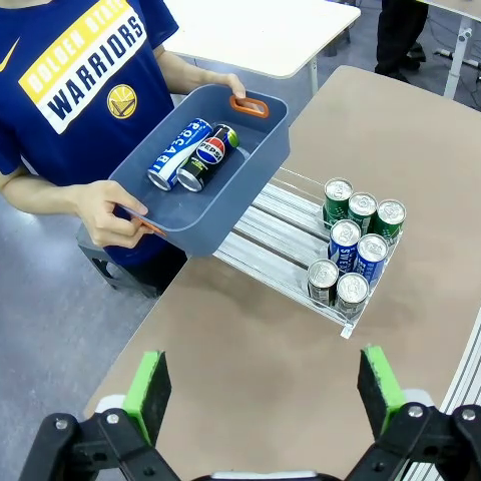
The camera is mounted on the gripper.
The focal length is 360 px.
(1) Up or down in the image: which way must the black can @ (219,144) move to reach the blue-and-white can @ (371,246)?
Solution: Down.
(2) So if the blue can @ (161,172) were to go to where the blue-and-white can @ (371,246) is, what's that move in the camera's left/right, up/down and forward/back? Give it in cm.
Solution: 34.2 centimetres to the right; 11.9 centimetres down; 1.2 centimetres forward.
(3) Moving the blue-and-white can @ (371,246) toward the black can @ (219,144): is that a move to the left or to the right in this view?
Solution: Left.
